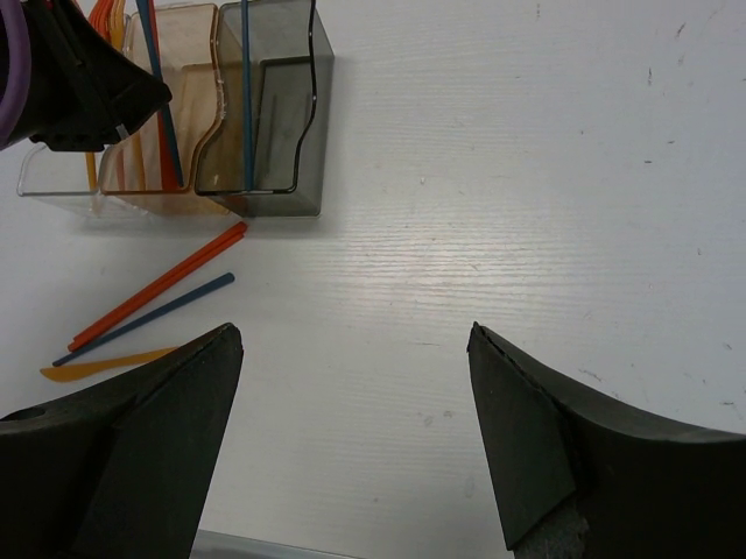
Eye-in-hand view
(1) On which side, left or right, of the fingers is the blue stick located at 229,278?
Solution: left
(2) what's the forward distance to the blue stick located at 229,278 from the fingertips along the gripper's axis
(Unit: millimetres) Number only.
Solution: 165
